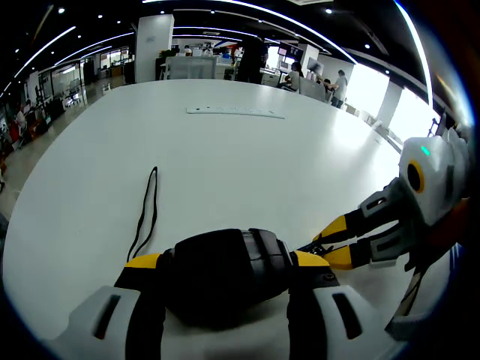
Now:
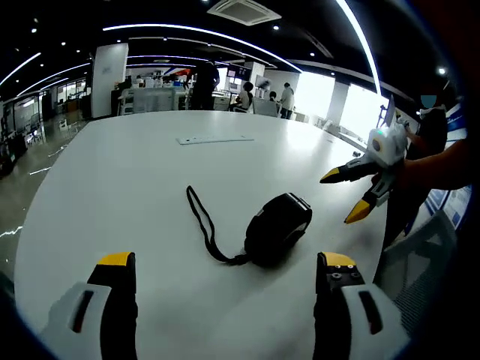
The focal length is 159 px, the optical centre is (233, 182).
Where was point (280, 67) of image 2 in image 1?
[335, 55]
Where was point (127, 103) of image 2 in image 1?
[169, 70]
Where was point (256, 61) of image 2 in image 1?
[309, 44]
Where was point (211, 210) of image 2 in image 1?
[169, 206]
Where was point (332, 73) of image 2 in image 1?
[387, 72]
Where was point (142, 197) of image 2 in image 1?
[109, 173]
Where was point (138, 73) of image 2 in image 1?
[186, 43]
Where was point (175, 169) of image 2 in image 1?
[161, 142]
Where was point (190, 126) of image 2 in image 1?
[214, 95]
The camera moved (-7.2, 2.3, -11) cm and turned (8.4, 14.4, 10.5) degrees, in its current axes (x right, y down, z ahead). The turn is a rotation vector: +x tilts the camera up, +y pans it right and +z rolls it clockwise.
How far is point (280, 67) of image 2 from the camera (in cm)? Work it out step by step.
In image 1: (335, 55)
Lens distortion: too large to triangulate
Estimated depth ≈ 509.9 cm
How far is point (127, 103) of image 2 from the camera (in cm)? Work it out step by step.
In image 1: (169, 70)
Lens distortion: too large to triangulate
Estimated depth ≈ 209.6 cm
